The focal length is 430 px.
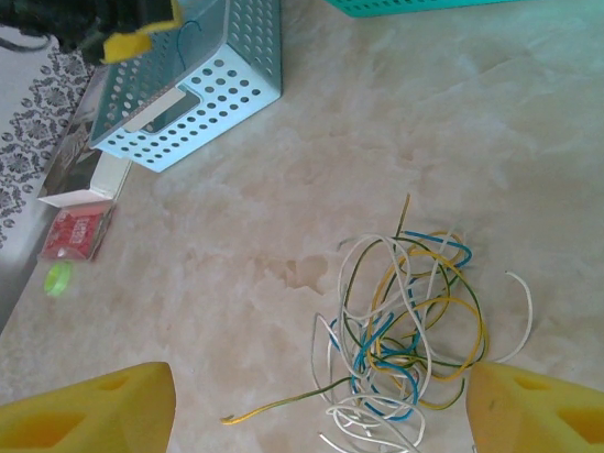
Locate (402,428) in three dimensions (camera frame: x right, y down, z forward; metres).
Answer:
(0.054, 0.108, 0.231)

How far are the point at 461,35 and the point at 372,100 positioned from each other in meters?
0.08

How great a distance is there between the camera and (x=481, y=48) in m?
0.29

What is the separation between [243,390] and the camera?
1.014 ft

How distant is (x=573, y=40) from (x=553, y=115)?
53mm

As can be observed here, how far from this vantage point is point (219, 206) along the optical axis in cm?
41.5

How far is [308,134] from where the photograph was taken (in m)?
0.37

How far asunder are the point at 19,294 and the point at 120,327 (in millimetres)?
373

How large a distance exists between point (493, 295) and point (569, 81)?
13.3 centimetres

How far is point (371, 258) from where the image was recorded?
0.931 feet

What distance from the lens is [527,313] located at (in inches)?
8.35

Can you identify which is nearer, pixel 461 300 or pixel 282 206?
pixel 461 300

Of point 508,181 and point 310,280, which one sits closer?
point 508,181

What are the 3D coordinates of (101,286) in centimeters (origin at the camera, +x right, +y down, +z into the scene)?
(-22.8, 6.8, 50.1)

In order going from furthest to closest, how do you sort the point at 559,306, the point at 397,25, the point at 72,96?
the point at 72,96, the point at 397,25, the point at 559,306

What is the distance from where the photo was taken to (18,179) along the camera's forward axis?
68.1 cm

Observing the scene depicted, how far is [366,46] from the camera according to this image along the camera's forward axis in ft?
1.21

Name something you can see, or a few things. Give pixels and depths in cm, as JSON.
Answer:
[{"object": "red packet", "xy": [75, 234], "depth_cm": 58.2}]
